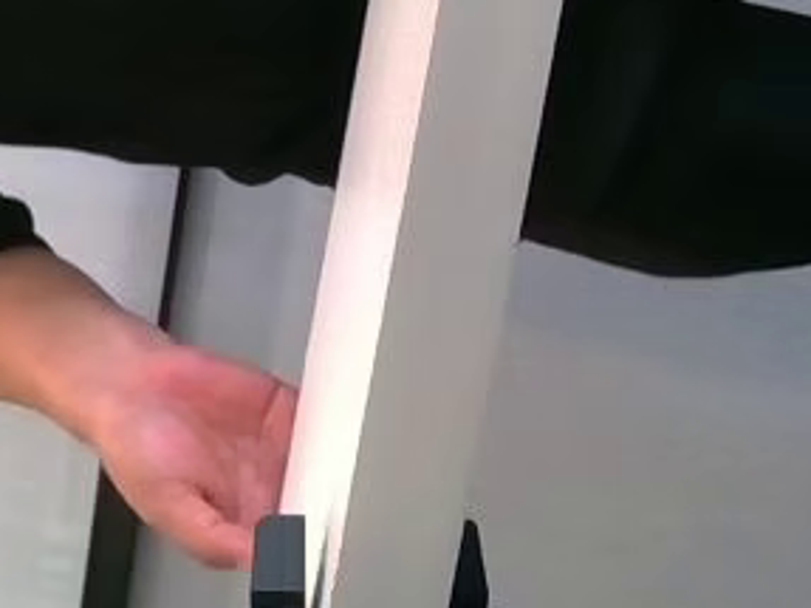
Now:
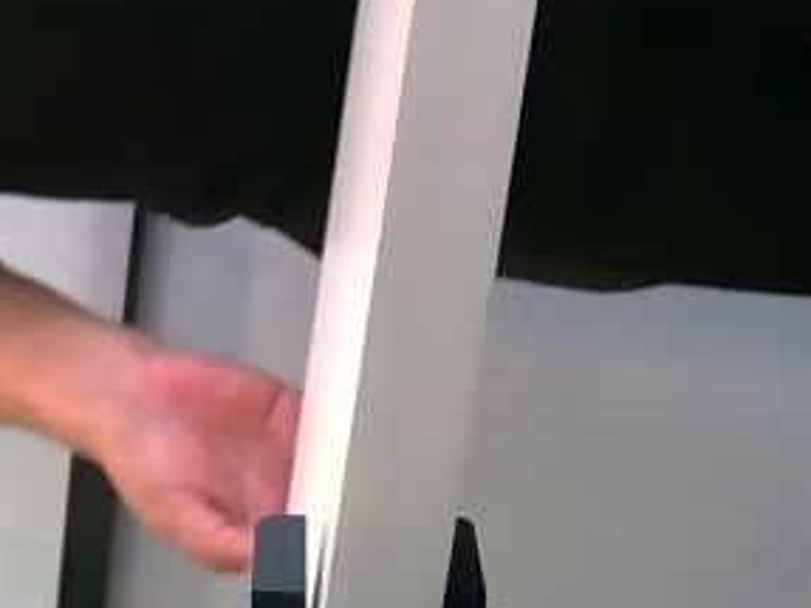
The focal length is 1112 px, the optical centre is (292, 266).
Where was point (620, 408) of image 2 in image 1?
[640, 411]
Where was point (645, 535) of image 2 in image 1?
[661, 537]
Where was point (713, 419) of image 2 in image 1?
[731, 426]
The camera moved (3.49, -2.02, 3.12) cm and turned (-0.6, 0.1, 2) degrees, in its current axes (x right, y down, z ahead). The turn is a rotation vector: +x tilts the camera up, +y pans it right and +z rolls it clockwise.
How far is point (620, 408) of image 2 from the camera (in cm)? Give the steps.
Match in image 1: (640, 411)
Lens distortion: small
Without the rotation = (640, 411) rotated by (0.6, -0.1, -2) degrees = (642, 387)
Parallax in x = 642 - 620 = 22 px
Pixels from centre = 642 - 292 = 350 px
Depth = (focal length × move right - pixels from centre × move ahead) / parallax = (1112 × 3.49 - 350 × 3.12) / 22 = (3880.88 - 1092) / 22 = 2788.88 / 22 = 126.8 cm
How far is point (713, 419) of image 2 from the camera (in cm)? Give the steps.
Match in image 1: (731, 426)
Lens distortion: small
Without the rotation = (731, 426) rotated by (0.6, -0.1, -2) degrees = (733, 399)
Parallax in x = 733 - 713 = 20 px
Pixels from centre = 733 - 292 = 441 px
Depth = (focal length × move right - pixels from centre × move ahead) / parallax = (1112 × 3.49 - 441 × 3.12) / 20 = (3880.88 - 1375.92) / 20 = 2504.96 / 20 = 125.2 cm
